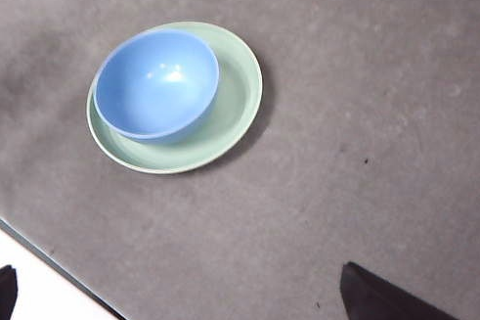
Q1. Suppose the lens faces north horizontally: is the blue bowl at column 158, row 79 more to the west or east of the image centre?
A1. west

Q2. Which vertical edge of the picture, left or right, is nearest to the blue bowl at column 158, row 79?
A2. left

